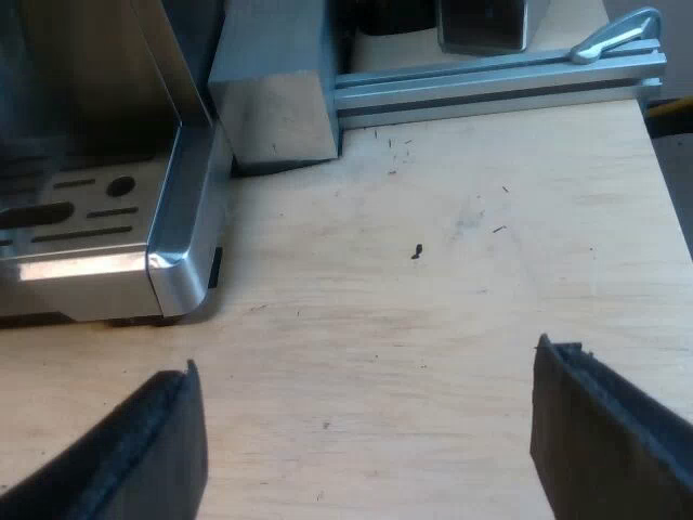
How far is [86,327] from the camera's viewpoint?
0.453m

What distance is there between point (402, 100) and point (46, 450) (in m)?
0.347

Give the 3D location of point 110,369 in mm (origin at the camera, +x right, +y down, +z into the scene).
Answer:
(-157, 63, 426)

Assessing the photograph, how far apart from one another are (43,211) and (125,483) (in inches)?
16.57

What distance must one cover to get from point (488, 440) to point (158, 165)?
28.6 centimetres

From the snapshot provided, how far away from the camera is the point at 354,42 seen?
2.012ft

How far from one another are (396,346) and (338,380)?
4.1cm

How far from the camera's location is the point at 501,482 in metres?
0.336

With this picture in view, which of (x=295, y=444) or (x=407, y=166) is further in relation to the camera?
(x=407, y=166)

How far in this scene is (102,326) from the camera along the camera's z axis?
45.2cm

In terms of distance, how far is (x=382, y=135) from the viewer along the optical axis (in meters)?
0.531

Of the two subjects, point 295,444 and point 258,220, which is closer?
point 295,444

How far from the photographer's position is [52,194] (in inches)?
18.14

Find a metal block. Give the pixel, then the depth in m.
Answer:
[271,109], 0.477 m

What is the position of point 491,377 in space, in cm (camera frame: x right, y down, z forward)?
(7.6, 6.0, 37.6)

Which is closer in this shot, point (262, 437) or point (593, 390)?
point (593, 390)

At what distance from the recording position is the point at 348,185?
0.501m

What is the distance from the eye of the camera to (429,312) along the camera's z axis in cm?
41.2
